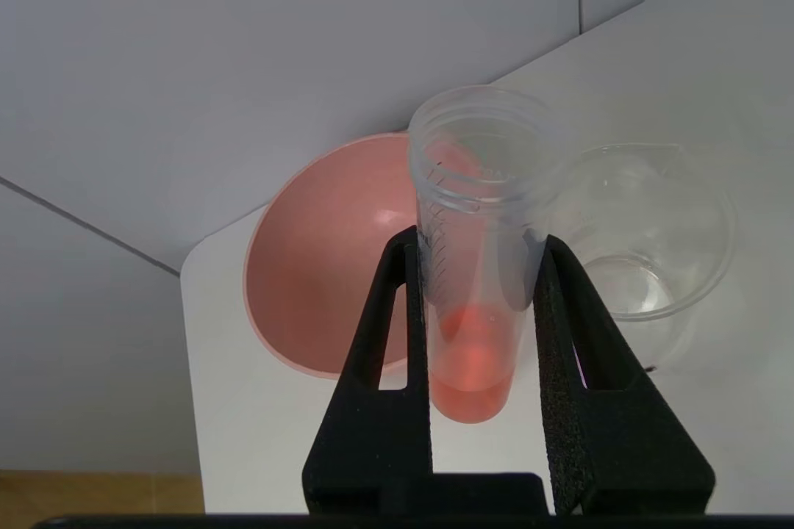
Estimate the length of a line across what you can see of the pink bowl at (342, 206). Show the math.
Physical span ≈ 14.3 cm
Edge pixels: (271, 352), (381, 134)
Span in the image = √((381 - 271)² + (352 - 134)²) = 244 px
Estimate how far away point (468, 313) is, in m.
0.12
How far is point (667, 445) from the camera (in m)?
0.07
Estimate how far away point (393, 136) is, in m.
0.29
